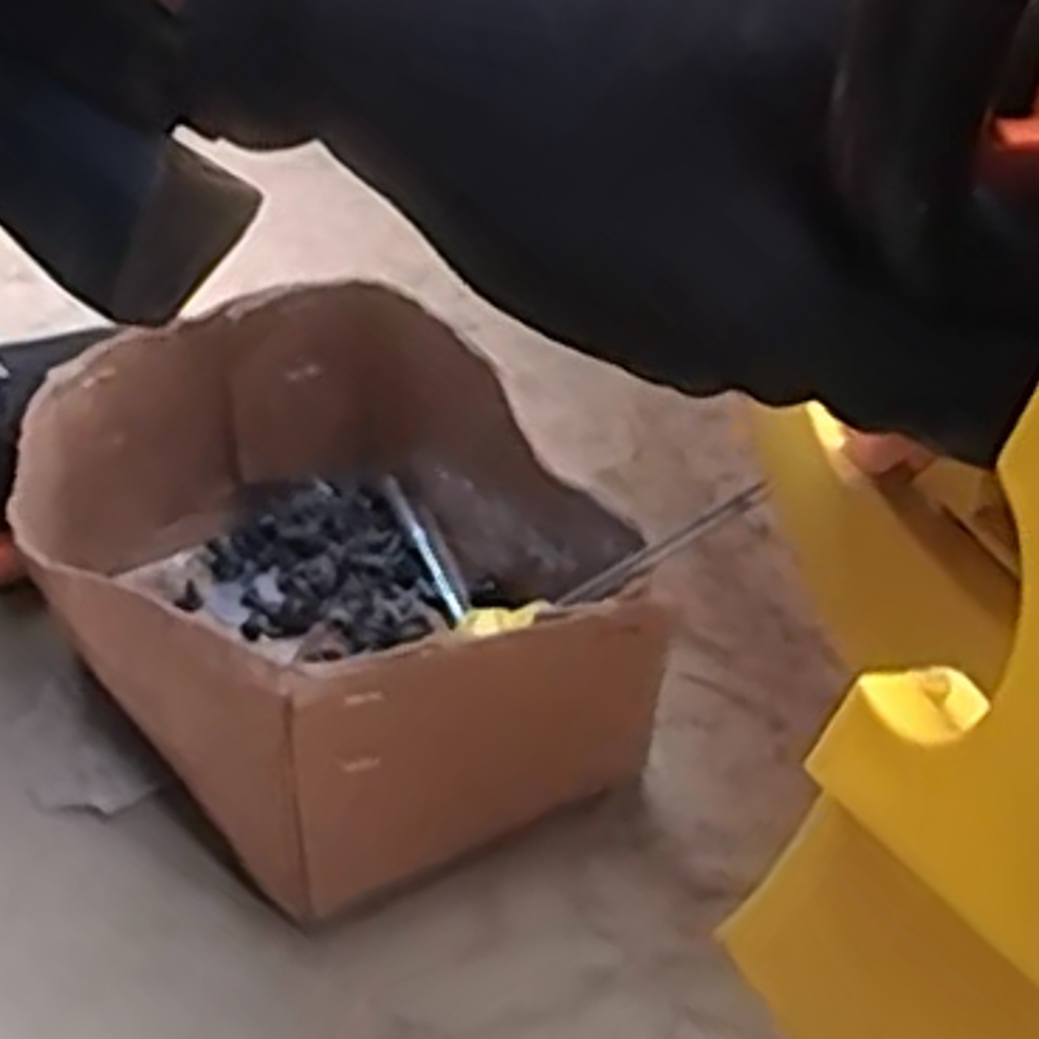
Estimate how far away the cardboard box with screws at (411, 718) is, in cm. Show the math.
Edges: (142, 328), (529, 824)
Actual size ≈ 21.2 cm
Apparent size = √((529 − 142)² + (824 − 328)²) = 629 px
Focal length ≈ 1570 px
Distance from the camera = focal length × actual size ÷ apparent size = 1570 × 21.2 ÷ 629 = 52.9 cm
